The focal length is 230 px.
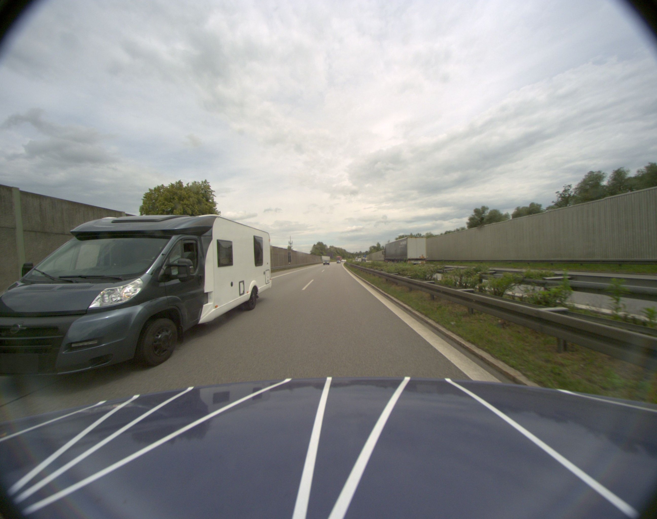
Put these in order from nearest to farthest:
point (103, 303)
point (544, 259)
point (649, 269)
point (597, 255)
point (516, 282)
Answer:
point (103, 303) → point (516, 282) → point (649, 269) → point (597, 255) → point (544, 259)

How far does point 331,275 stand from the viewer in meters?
23.7

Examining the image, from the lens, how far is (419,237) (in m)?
28.8

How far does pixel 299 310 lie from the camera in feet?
24.9

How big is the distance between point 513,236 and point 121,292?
92.9 feet

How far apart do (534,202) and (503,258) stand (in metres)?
79.8

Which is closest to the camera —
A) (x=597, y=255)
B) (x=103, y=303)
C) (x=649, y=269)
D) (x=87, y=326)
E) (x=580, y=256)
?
(x=87, y=326)

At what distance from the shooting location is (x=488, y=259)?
26.2m

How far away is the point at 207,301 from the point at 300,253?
2472 inches

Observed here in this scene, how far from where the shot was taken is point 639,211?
42.7 feet

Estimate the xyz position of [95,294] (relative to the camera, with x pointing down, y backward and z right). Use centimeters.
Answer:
(47, -334, -339)

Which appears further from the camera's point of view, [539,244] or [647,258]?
[539,244]

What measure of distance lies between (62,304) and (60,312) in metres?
0.16

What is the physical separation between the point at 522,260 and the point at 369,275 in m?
12.8

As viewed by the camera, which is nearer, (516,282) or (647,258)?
(516,282)

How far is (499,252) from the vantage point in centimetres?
2431

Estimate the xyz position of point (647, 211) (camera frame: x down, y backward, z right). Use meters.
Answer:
(-2.78, -12.69, 17.47)

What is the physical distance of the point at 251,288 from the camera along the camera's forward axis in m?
7.76

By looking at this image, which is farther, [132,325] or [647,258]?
[647,258]

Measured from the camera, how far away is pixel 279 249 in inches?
1748

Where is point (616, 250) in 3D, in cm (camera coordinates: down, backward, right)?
(-72, -1419, 1763)

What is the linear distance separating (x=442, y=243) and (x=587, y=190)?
129 ft

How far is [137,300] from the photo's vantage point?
3304mm
